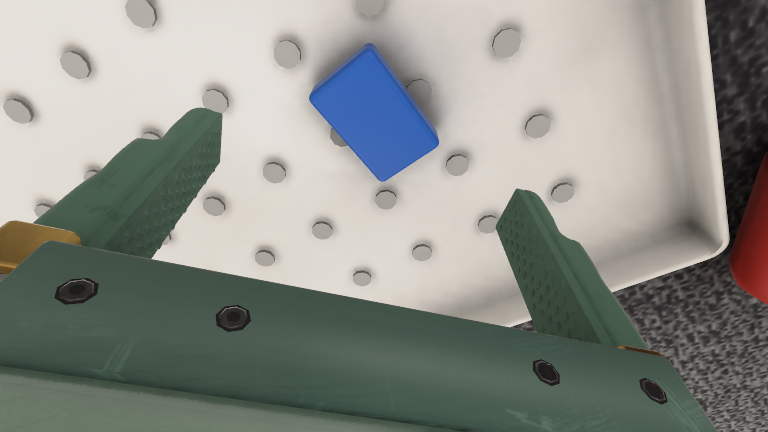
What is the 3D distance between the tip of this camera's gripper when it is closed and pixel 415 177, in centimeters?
6.7

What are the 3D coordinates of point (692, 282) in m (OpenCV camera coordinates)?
(0.205, 0.044, 0.265)

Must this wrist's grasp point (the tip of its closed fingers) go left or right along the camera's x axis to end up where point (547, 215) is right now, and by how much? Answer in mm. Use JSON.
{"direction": "right", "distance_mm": 63}

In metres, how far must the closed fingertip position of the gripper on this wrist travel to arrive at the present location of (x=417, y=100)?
0.056

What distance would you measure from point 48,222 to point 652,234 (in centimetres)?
27.4

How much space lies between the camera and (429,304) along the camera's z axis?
27.1cm

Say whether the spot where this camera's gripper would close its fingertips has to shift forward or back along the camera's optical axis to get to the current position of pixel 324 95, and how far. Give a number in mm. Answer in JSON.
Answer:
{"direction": "forward", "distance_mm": 21}

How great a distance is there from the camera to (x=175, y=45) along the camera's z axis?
177 mm

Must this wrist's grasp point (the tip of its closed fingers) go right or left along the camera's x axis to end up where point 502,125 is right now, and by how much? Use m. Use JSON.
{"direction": "right", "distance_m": 0.063}

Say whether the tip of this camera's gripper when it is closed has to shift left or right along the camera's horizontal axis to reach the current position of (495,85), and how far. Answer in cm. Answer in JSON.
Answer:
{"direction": "right", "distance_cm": 5.7}

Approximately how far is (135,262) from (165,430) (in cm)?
2.8

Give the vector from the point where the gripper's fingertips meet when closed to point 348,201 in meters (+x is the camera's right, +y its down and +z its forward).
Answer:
(-0.015, 0.007, 0.072)

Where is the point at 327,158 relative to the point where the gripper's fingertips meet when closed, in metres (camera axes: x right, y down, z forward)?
(-0.025, -0.014, 0.056)

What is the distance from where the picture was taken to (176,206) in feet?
0.370

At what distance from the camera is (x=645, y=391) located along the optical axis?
0.068m

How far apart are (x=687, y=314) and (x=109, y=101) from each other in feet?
1.248

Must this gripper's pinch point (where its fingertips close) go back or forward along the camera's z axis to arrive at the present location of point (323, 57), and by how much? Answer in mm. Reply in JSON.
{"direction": "forward", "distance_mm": 28}

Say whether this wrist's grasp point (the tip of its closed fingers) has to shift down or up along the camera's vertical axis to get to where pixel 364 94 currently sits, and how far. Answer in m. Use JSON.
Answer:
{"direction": "up", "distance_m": 0.037}

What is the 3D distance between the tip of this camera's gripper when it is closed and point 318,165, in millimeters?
67

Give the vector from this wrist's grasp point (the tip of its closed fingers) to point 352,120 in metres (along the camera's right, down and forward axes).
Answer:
(-0.010, -0.027, 0.028)
